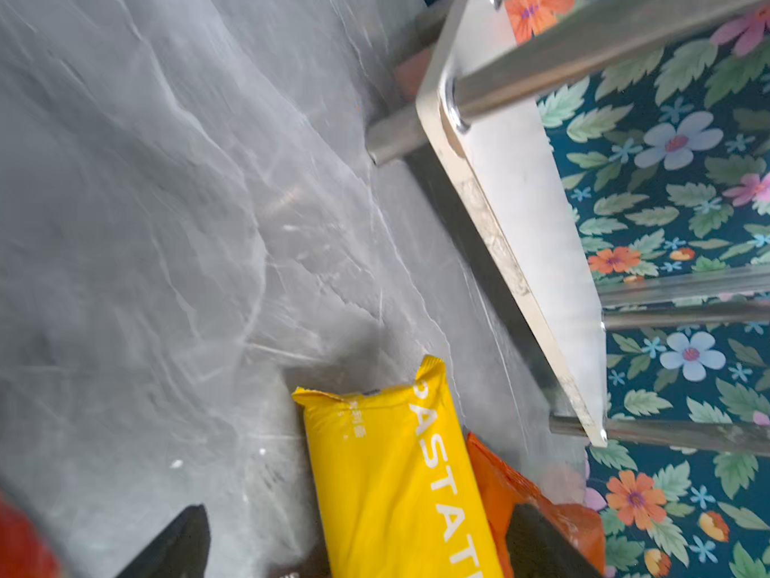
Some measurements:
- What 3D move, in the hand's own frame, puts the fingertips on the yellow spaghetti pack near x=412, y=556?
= 0.8 inches to the right, 3.1 inches down, 1.6 inches forward
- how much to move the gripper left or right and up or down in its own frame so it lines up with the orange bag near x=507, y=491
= 4.5 inches to the right, 6.9 inches down
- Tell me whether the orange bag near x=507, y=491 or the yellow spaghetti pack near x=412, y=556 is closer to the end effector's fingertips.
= yellow spaghetti pack
